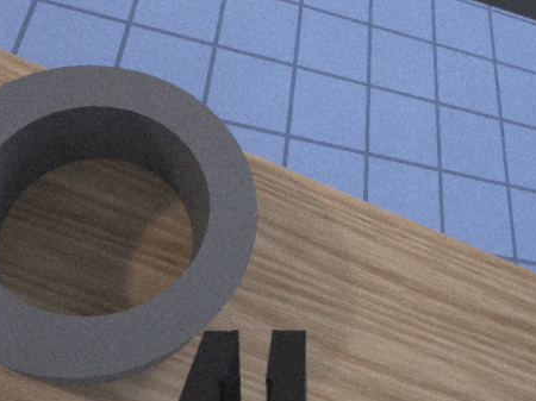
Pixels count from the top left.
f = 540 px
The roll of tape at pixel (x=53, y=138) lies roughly 0.151 m from the fingertips.
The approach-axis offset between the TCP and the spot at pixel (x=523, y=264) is 0.189 m.
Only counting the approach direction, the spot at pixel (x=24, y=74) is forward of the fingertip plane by 0.162 m.
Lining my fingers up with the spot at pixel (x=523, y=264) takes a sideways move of 0.126 m right.
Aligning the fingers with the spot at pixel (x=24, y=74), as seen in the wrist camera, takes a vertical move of 0.044 m up.
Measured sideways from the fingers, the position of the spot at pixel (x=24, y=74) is 0.121 m left.
